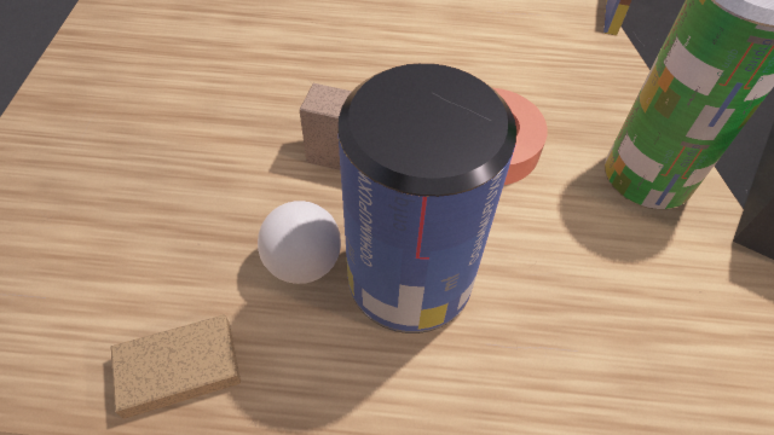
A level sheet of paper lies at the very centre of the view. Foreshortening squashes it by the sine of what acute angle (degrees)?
approximately 55°
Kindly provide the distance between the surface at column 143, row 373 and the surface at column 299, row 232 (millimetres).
approximately 96 mm
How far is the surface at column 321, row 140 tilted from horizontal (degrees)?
approximately 90°
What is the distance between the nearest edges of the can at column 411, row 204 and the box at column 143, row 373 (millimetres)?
approximately 63 mm
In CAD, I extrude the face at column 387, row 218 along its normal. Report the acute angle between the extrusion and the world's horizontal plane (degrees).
approximately 0°
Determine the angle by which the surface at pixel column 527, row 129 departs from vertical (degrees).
approximately 90°
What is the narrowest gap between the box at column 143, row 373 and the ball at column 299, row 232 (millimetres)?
approximately 30 mm
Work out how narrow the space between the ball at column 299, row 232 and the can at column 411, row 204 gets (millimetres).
approximately 4 mm
